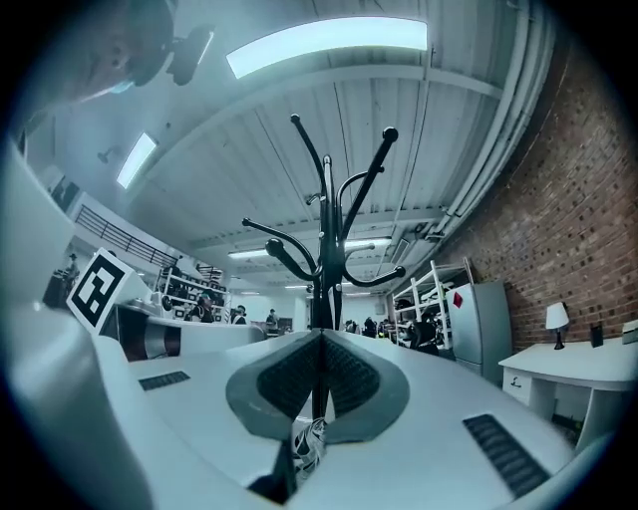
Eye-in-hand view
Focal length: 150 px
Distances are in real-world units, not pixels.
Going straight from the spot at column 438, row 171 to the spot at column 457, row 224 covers 0.99 m.
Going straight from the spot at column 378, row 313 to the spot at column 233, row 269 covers 5.11 m.
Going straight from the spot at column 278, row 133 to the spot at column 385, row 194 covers 1.58 m.
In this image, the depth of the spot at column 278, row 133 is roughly 1.23 m.
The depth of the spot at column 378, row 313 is 5.07 m.
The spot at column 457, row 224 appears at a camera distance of 1.92 m.
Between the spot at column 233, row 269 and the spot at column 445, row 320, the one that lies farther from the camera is the spot at column 233, row 269.
